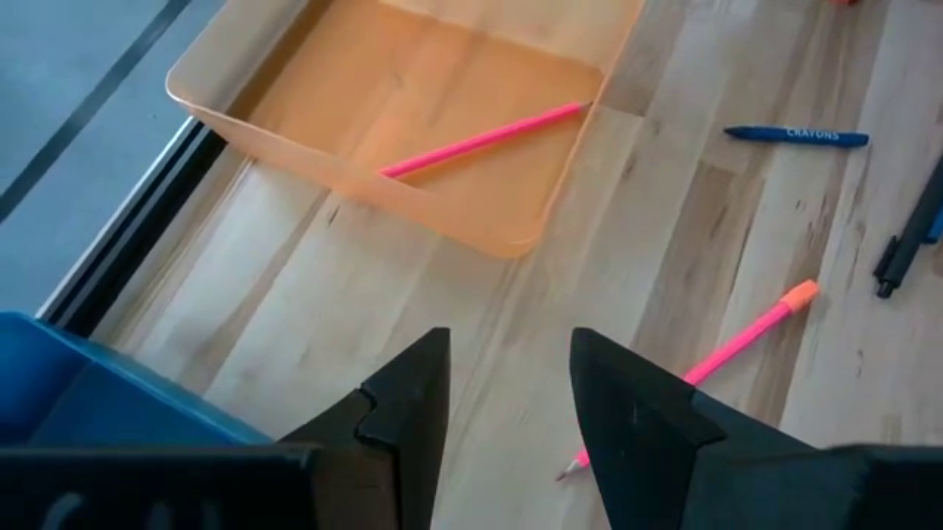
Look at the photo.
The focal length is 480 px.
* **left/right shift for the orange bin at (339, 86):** left by 117 millimeters
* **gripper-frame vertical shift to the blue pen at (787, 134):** up by 32 millimeters
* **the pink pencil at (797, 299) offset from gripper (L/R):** right by 179 millimeters
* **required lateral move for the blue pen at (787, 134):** right
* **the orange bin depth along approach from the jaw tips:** 301 millimeters
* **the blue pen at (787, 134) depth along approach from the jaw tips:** 237 millimeters
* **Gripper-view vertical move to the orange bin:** up
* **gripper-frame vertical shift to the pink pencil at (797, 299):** down by 56 millimeters
